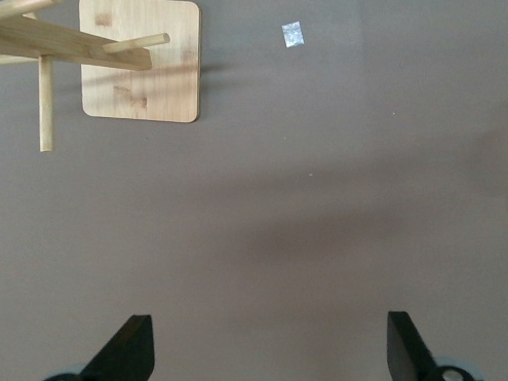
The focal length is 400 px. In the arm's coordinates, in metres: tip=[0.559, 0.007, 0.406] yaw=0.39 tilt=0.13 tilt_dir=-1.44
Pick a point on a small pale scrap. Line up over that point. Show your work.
Small pale scrap: at (292, 34)
Where the gripper would land: (299, 154)
Error right in the picture: about -0.005 m
Error up in the picture: about 0.163 m
Picture right, in the arm's axes = (cos(yaw), sin(yaw)) = (cos(0.39), sin(0.39)) = (0.925, 0.380)
Picture up, in the arm's axes = (-sin(yaw), cos(yaw)) = (-0.380, 0.925)
Move = error right * picture right + error up * picture up = -0.005 * (0.925, 0.380) + 0.163 * (-0.380, 0.925) = (-0.067, 0.149) m
Target = tip + move = (0.559, 0.007) + (-0.067, 0.149) = (0.492, 0.156) m
Length of the move = sqrt((-0.067)^2 + 0.149^2) = 0.163 m
Lined up already (within 0.02 m)? 0.163 >= 0.02, so no
